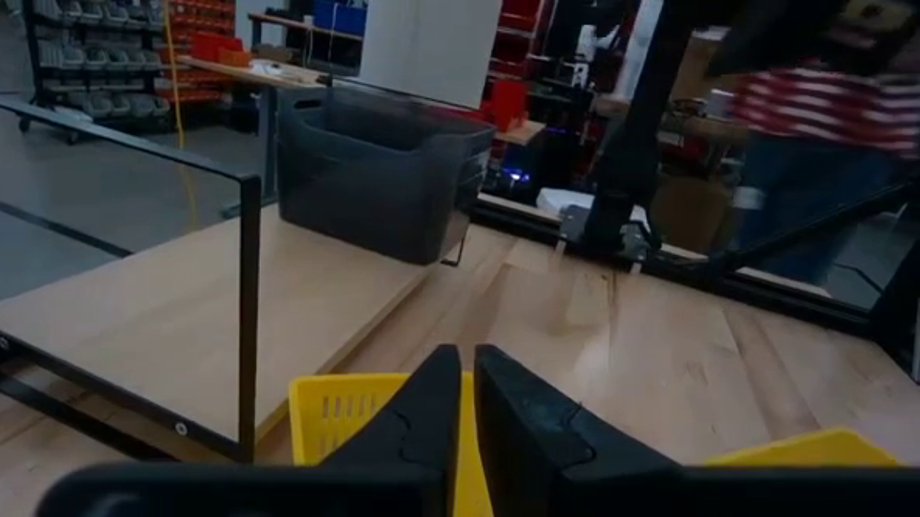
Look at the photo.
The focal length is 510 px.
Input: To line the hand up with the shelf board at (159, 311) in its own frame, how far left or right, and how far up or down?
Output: 7.6 in left, 3.1 in down.
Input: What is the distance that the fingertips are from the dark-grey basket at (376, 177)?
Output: 15.4 in.
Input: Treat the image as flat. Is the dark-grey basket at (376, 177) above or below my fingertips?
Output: Above.
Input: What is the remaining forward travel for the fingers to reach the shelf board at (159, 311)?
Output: 8.6 in.
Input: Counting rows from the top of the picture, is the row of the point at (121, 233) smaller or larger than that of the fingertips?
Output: Smaller.
